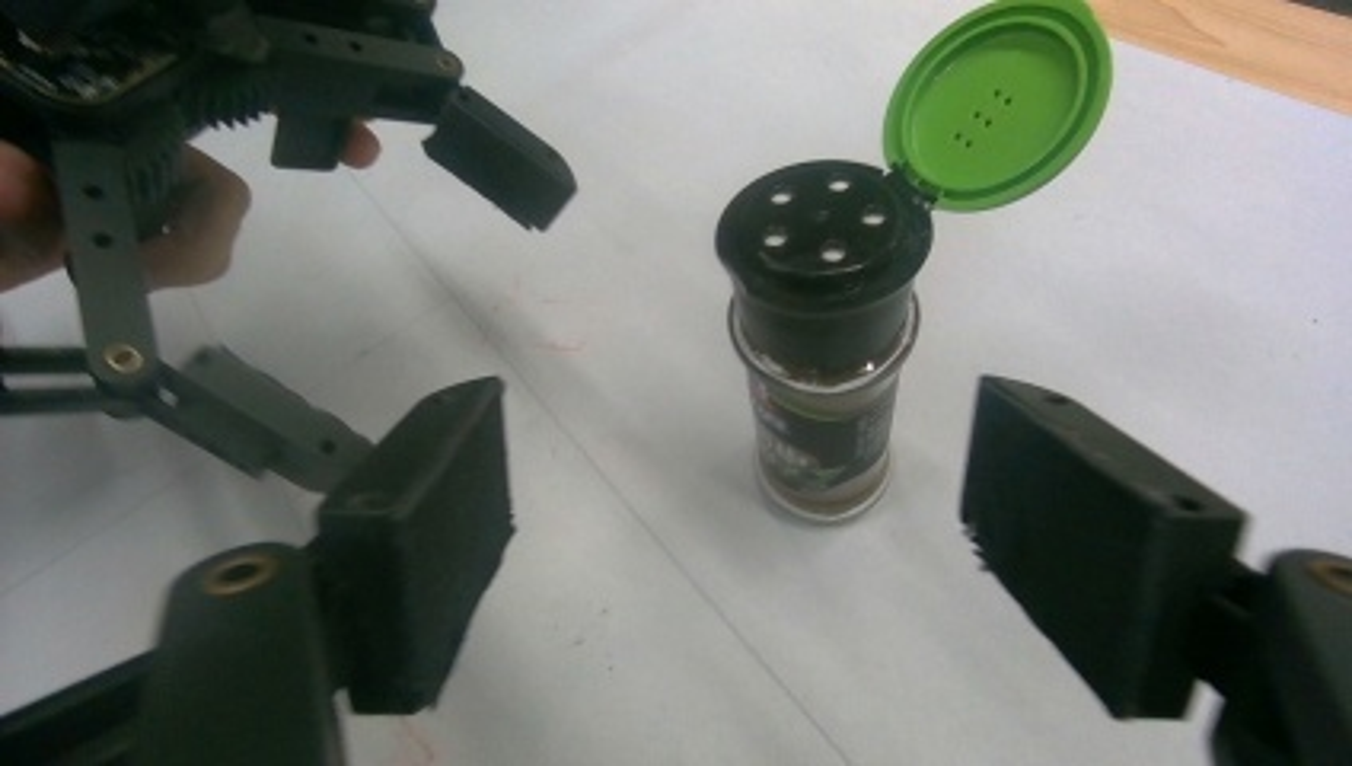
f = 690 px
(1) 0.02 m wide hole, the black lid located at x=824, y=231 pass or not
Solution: no
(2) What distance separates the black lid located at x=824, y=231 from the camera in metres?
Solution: 0.129
